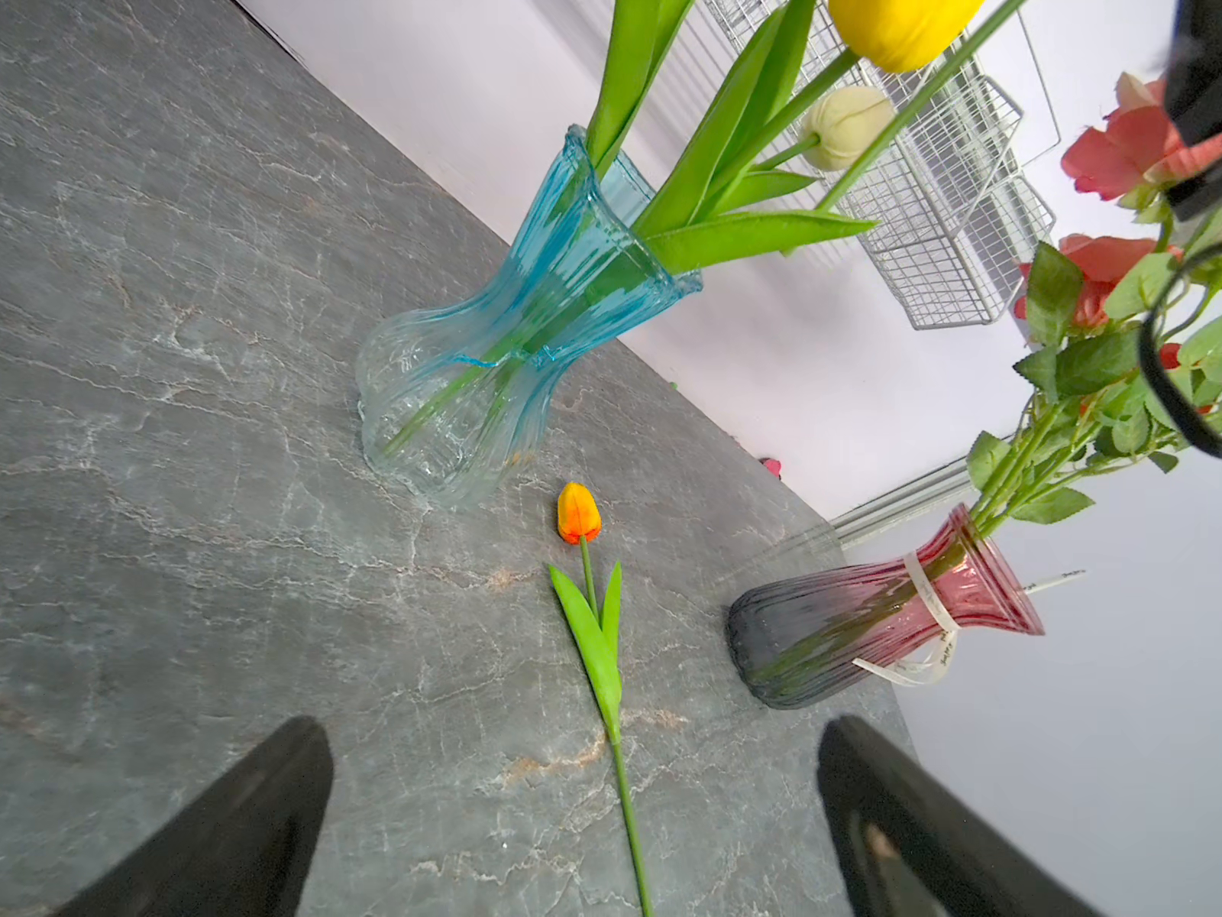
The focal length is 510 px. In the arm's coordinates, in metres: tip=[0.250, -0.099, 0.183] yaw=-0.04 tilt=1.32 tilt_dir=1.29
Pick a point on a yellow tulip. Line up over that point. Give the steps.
Yellow tulip: pixel (897, 33)
Spot straight below the gripper: (241, 852)
Error right in the picture ≈ 0.006 m
Error up in the picture ≈ 0.127 m
Picture right, in the arm's axes = (cos(yaw), sin(yaw)) = (cos(-0.04), sin(-0.04)) = (0.999, -0.040)
Picture up, in the arm's axes = (-sin(yaw), cos(yaw)) = (0.040, 0.999)
Move = error right * picture right + error up * picture up = 0.006 * (0.999, -0.040) + 0.127 * (0.040, 0.999) = (0.011, 0.127) m
Target = tip + move = (0.250, -0.099) + (0.011, 0.127) = (0.261, 0.028) m
Distance to move = sqrt(0.011^2 + 0.127^2) = 0.127 m
Already lined up (within 0.02 m)? 0.127 >= 0.02, so no
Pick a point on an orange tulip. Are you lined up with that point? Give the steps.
Orange tulip: pixel (577, 501)
Spot straight below the gripper: (241, 852)
Error right in the picture ≈ 0.145 m
Error up in the picture ≈ 0.210 m
Picture right, in the arm's axes = (cos(yaw), sin(yaw)) = (cos(-0.04), sin(-0.04)) = (0.999, -0.040)
Picture up, in the arm's axes = (-sin(yaw), cos(yaw)) = (0.040, 0.999)
Move = error right * picture right + error up * picture up = 0.145 * (0.999, -0.040) + 0.210 * (0.040, 0.999) = (0.153, 0.204) m
Target = tip + move = (0.250, -0.099) + (0.153, 0.204) = (0.403, 0.105) m
Distance to move = sqrt(0.153^2 + 0.204^2) = 0.255 m
Lined up (within 0.02 m)? 0.255 >= 0.02, so no
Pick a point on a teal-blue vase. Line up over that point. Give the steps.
Teal-blue vase: pixel (460, 371)
Spot straight below the gripper: (241, 852)
Error right in the picture ≈ 0.003 m
Error up in the picture ≈ 0.179 m
Picture right, in the arm's axes = (cos(yaw), sin(yaw)) = (cos(-0.04), sin(-0.04)) = (0.999, -0.040)
Picture up, in the arm's axes = (-sin(yaw), cos(yaw)) = (0.040, 0.999)
Move = error right * picture right + error up * picture up = 0.003 * (0.999, -0.040) + 0.179 * (0.040, 0.999) = (0.010, 0.179) m
Target = tip + move = (0.250, -0.099) + (0.010, 0.179) = (0.260, 0.080) m
Distance to move = sqrt(0.010^2 + 0.179^2) = 0.179 m
Already lined up (within 0.02 m)? 0.179 >= 0.02, so no
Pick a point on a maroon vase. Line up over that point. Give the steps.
Maroon vase: pixel (816, 622)
Spot straight below the gripper: (241, 852)
Error right in the picture ≈ 0.372 m
Error up in the picture ≈ 0.174 m
Picture right, in the arm's axes = (cos(yaw), sin(yaw)) = (cos(-0.04), sin(-0.04)) = (0.999, -0.040)
Picture up, in the arm's axes = (-sin(yaw), cos(yaw)) = (0.040, 0.999)
Move = error right * picture right + error up * picture up = 0.372 * (0.999, -0.040) + 0.174 * (0.040, 0.999) = (0.379, 0.159) m
Target = tip + move = (0.250, -0.099) + (0.379, 0.159) = (0.629, 0.060) m
Distance to move = sqrt(0.379^2 + 0.159^2) = 0.411 m
Already lined up (within 0.02 m)? 0.411 >= 0.02, so no
